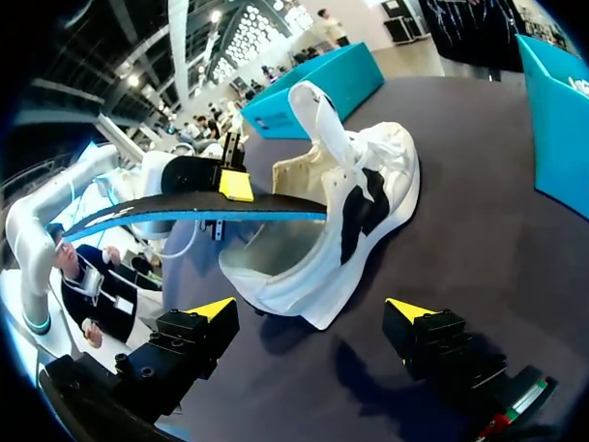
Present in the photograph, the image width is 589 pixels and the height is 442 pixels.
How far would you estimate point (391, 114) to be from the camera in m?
0.34

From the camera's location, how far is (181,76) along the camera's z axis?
489.9 centimetres

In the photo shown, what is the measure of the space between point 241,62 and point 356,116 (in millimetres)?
7359

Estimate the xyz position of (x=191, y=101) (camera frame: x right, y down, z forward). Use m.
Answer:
(-3.619, -4.130, 5.492)

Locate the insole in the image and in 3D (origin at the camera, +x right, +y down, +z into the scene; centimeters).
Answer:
(206, 208), at (-5.6, -0.8, 12.0)

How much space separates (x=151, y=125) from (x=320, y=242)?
7756mm

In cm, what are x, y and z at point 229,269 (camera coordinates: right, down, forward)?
(-5.2, 3.8, 15.4)

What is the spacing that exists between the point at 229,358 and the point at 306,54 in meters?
8.12

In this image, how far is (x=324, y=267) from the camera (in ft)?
0.54

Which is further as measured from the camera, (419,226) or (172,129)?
(172,129)

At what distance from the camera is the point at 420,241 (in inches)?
7.27

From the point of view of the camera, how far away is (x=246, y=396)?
0.19m

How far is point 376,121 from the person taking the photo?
35.3 cm

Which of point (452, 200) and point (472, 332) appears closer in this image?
point (472, 332)

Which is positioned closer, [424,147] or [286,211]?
[286,211]

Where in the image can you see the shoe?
[361, 208]

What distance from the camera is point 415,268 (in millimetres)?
173

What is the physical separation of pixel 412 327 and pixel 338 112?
1.503 ft

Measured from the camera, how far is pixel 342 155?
0.16 meters
